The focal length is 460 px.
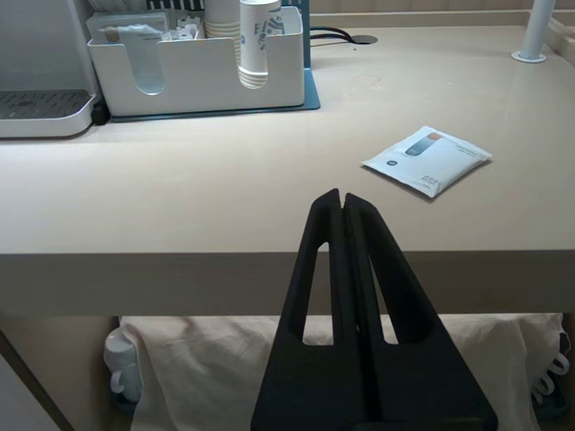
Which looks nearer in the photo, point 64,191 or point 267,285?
point 267,285

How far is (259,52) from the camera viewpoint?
0.605 meters

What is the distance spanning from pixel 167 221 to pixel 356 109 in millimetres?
322

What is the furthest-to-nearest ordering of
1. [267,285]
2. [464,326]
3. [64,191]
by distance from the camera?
[464,326], [64,191], [267,285]

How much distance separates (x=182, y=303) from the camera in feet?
1.551

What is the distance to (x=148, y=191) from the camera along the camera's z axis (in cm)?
50.8

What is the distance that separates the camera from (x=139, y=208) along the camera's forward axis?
0.484 metres

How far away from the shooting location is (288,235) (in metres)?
0.439

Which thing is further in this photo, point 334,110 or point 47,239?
point 334,110

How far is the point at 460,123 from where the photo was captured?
1.979 ft

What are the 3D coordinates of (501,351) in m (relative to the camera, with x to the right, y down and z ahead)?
(0.326, 0.208, 0.682)

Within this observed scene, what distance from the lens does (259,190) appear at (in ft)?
1.636

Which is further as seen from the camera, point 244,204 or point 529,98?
point 529,98

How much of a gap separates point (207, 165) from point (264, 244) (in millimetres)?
158

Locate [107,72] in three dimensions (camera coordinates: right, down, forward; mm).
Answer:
(-234, -185, 606)

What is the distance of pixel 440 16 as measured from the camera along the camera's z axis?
92.2cm

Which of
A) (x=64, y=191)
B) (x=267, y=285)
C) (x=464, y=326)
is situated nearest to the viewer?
(x=267, y=285)

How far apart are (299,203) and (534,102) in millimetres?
407

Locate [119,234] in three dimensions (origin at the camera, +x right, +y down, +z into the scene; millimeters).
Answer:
(-165, 19, 452)

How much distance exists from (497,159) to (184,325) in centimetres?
52.6

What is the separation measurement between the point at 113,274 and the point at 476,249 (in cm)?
34.4

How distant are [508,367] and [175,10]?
72.2cm

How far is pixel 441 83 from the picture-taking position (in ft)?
2.315
